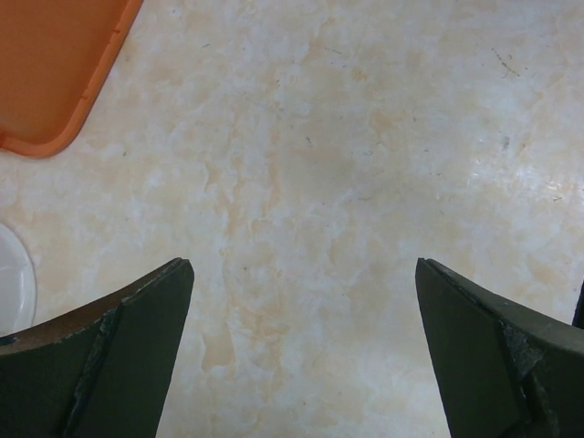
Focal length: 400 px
From the fingertips, the distance to the orange bin at pixel (12,58) comes to 341 mm.
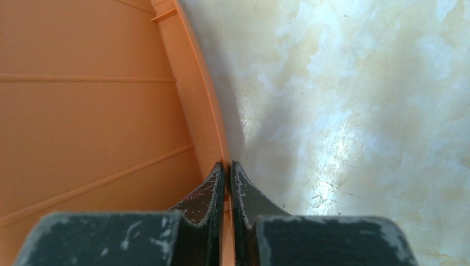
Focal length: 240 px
From the fingertips, the distance to the orange bin at pixel (113,143) comes to 66 mm.
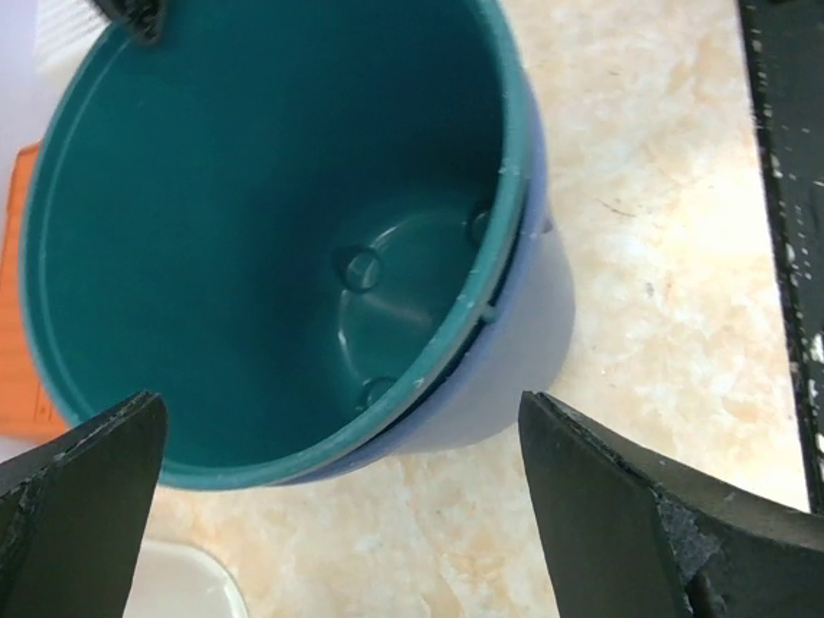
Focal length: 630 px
From the fingertips, the distance to the smooth teal container at pixel (285,169) comes to 318 mm.
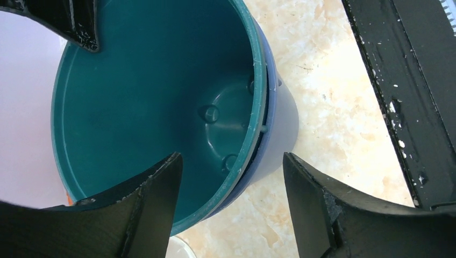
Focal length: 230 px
From the fingertips, the distance to the smooth teal container at pixel (160,96) comes to 275 mm.
